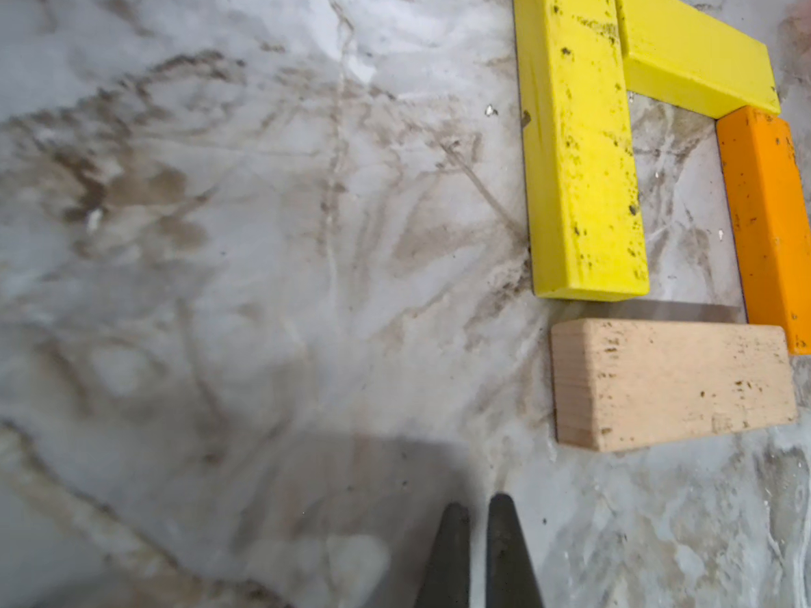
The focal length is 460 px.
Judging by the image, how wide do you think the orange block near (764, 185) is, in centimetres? 3.0 cm
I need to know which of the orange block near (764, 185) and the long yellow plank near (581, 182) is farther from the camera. the orange block
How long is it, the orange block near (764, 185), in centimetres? 8.6 cm
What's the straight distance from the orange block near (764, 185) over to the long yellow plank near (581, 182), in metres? 0.094 m
